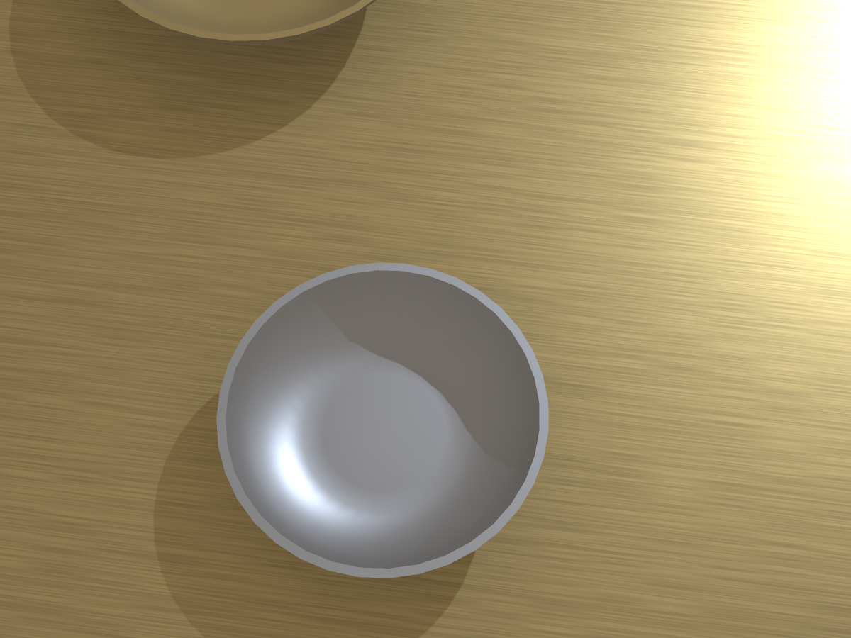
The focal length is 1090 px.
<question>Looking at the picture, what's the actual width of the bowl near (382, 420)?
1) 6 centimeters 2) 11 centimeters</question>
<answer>2</answer>
